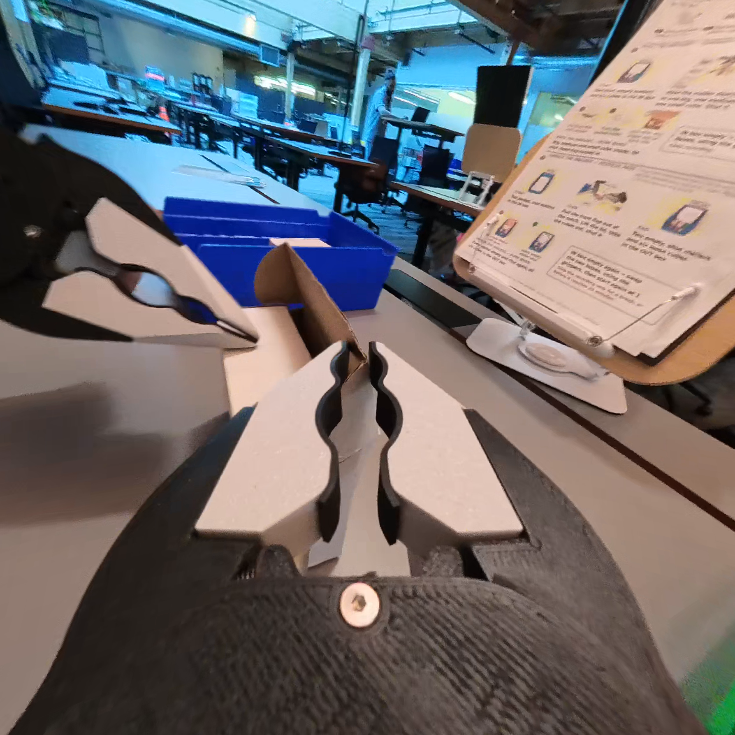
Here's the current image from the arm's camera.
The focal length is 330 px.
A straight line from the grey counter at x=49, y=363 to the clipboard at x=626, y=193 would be 24.4 inches long.
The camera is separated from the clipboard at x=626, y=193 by 15.1 inches.
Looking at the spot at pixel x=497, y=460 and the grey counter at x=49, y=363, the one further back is the grey counter at x=49, y=363.
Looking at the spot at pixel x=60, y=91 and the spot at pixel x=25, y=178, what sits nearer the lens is the spot at pixel x=25, y=178.
